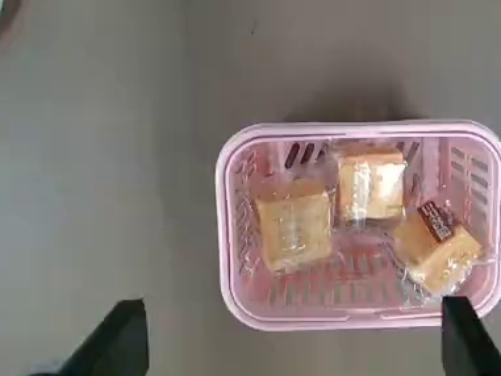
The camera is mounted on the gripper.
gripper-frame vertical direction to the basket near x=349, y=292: down
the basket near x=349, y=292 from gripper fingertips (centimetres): 40.0
